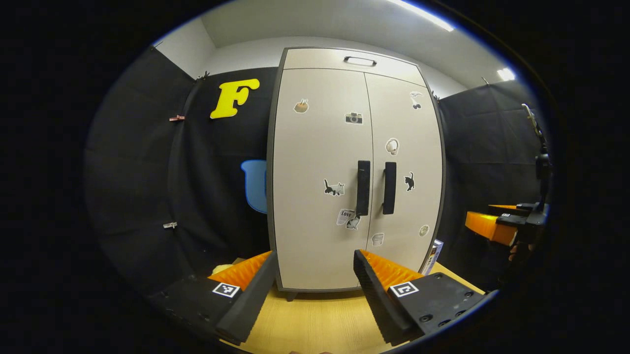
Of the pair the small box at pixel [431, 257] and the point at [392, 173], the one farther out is the small box at pixel [431, 257].
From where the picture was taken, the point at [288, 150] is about 37.0 centimeters away.
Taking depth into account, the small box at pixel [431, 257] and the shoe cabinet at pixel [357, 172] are 56.8 centimeters apart.
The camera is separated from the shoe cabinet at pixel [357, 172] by 37.5 centimeters.
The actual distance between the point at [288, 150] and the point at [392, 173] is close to 25.6 centimeters.
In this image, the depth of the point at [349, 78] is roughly 36.6 centimeters.
